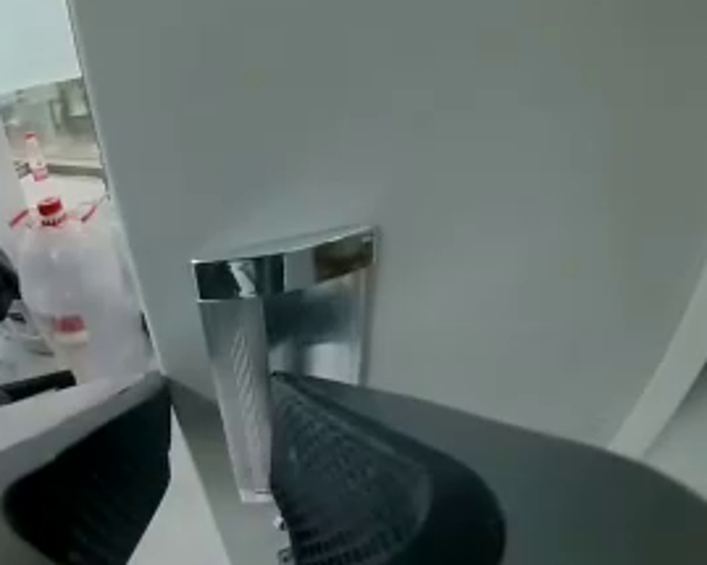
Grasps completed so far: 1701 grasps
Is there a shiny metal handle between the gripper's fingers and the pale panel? Yes, there is.
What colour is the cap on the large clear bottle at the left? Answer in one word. Red
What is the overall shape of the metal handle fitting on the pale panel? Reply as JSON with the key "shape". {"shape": "rectangular"}
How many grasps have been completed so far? So far, 1701 grasps have been completed.
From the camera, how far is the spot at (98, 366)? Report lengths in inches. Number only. 36.7
